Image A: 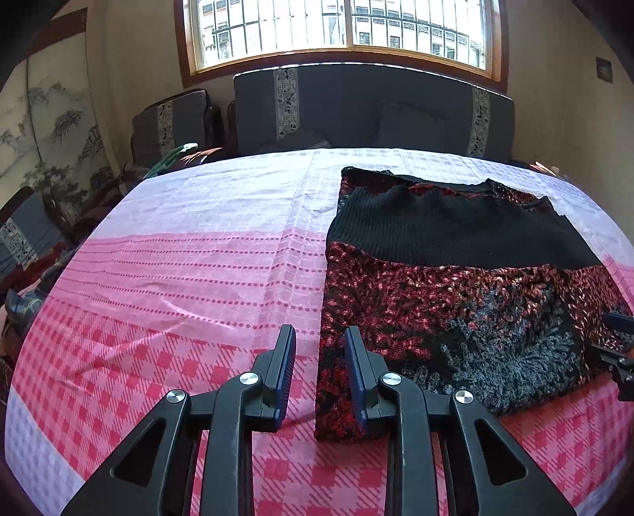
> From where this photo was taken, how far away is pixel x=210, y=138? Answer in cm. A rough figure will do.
109 centimetres
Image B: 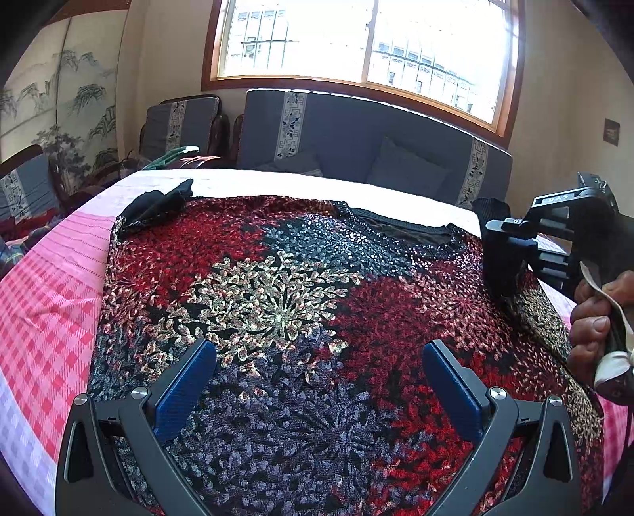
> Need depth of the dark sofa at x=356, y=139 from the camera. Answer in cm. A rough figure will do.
108 centimetres
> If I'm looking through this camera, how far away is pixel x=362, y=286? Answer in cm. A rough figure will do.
23 centimetres
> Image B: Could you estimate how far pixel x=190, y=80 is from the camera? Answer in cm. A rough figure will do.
106 centimetres
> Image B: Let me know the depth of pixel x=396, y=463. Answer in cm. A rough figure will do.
11 centimetres
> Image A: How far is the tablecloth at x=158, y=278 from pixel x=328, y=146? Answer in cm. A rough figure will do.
107 centimetres
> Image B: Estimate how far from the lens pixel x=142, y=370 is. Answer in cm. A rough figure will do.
13 centimetres
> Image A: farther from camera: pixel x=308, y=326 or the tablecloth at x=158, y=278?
the tablecloth at x=158, y=278
